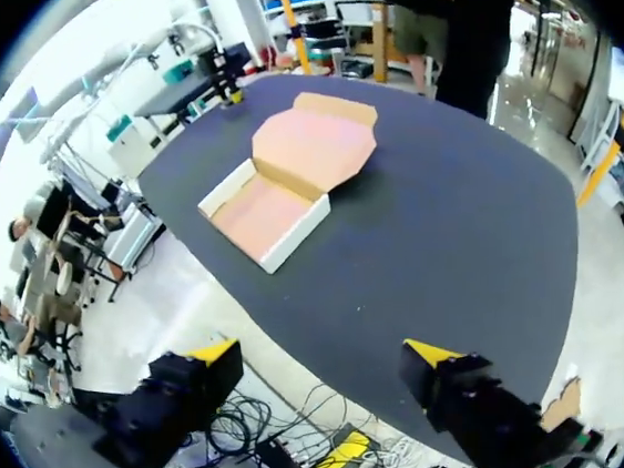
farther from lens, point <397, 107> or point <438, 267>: point <397, 107>
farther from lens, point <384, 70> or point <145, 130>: point <145, 130>
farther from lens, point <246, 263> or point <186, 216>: point <186, 216>
